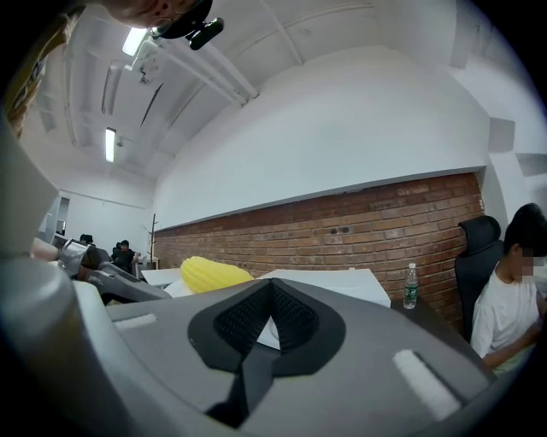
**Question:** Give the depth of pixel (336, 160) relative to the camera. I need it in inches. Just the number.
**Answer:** 26.6

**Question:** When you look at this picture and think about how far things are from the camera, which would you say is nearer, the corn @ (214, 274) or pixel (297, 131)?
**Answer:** corn @ (214, 274)

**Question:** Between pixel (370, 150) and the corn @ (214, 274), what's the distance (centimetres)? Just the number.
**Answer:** 87.5

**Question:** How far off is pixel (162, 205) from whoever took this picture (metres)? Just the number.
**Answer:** 2.194

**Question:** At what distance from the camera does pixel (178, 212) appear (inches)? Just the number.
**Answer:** 64.7

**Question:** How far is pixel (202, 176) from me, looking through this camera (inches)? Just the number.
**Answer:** 54.9

